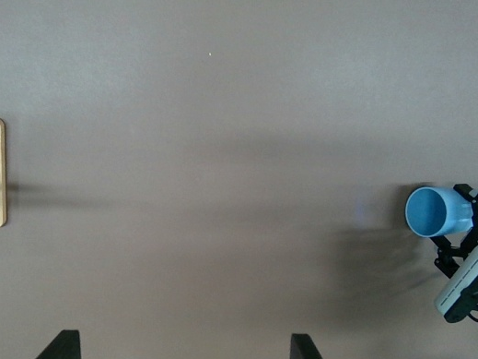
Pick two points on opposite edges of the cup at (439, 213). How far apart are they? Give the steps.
Physical size ≈ 7.1 cm
Opposite edges: (439, 187), (439, 235)
Size in the image = 235 - 187 = 48 px
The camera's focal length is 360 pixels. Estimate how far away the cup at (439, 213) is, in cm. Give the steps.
Distance from the camera = focal length * physical size / size in the image = 360 * 7.1 / 48 = 53.2 cm
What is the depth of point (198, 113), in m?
0.51
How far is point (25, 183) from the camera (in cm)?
51.6
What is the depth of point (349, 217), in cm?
58.7
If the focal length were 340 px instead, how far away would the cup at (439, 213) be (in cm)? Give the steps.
Distance from the camera = focal length * physical size / size in the image = 340 * 7.1 / 48 = 50.3 cm
